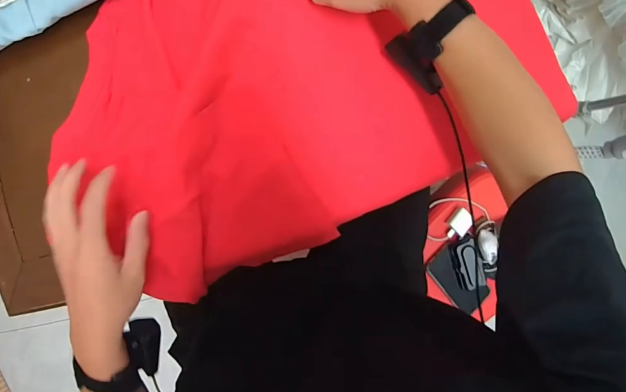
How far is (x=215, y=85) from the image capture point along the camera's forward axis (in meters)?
0.367

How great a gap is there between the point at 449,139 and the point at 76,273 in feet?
1.283

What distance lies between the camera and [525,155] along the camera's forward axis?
28.8cm

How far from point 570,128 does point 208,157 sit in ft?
4.680

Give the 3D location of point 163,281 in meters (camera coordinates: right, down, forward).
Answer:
(-0.141, 0.086, 0.355)

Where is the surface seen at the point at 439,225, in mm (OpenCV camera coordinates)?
(241, 63, 720)

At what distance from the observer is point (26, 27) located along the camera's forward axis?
314 mm

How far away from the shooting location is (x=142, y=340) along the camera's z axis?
0.333 meters

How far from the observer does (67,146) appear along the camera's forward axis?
352 mm

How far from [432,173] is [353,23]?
18.4 centimetres

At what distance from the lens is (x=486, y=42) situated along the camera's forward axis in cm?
28.7

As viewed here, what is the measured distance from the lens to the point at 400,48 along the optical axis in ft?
1.168

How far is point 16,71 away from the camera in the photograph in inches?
13.69

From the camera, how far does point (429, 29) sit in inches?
11.95

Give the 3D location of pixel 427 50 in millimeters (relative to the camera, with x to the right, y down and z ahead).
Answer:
(104, -123, 318)
